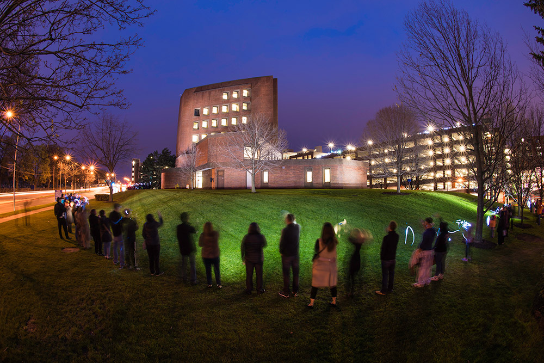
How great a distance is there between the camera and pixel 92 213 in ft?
33.9

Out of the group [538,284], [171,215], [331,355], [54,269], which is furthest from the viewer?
[171,215]

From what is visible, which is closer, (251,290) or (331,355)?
(331,355)

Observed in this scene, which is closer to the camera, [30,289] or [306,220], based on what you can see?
[30,289]

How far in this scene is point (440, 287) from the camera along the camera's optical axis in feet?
25.8

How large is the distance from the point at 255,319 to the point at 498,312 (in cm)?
583

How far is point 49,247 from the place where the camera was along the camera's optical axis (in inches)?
469

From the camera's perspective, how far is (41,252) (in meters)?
11.1

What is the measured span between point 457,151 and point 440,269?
185ft

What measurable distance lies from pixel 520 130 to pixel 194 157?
4026 centimetres

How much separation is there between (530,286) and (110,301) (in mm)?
11987

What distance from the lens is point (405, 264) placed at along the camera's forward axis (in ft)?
33.3

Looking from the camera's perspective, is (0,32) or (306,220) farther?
(306,220)

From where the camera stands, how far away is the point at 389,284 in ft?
24.4

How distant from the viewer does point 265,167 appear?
31938mm

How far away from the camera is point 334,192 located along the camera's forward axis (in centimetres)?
2731

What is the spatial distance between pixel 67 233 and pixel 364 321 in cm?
1447

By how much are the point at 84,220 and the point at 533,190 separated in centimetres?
4356

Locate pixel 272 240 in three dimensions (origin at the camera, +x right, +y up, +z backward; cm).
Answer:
(1, -270, -1230)

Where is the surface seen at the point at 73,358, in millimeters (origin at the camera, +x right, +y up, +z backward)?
(-3716, -3314, -5008)

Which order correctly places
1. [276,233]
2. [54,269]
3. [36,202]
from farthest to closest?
[36,202], [276,233], [54,269]

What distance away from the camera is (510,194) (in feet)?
87.3

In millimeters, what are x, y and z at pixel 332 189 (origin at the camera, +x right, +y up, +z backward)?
(6932, -933, -30625)
